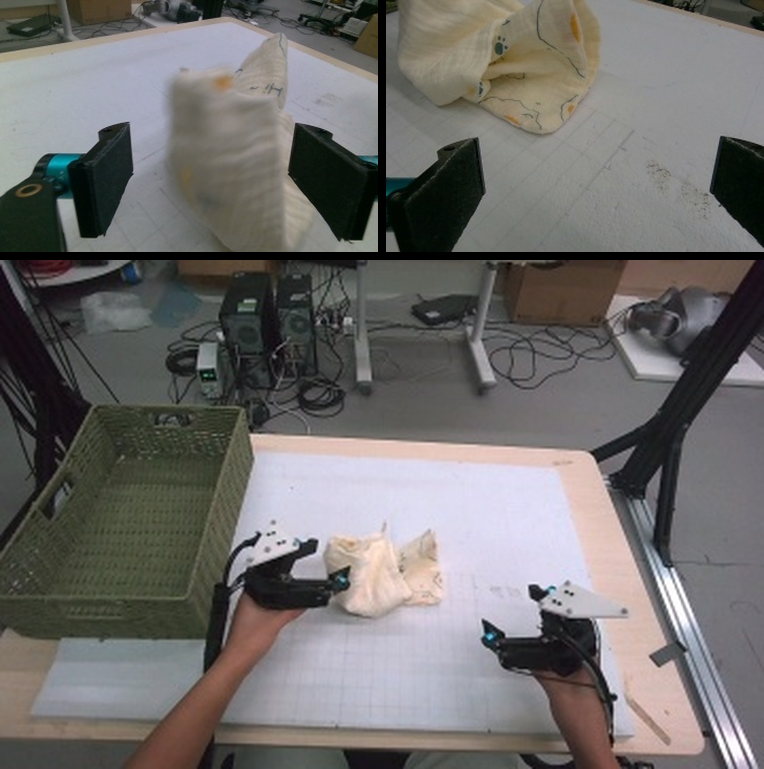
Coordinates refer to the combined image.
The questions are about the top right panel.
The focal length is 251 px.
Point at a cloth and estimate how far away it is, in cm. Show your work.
Position in the image: (509, 56)
Edge pixels: (400, 67), (597, 67)
Size in the image = 597 - 400 = 197 px
True size ≈ 18.7 cm
Distance = focal length · true size / size in the image = 251 · 18.7 / 197 = 23.8 cm
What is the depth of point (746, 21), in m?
1.861
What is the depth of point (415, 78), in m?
0.225
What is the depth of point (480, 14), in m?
0.228
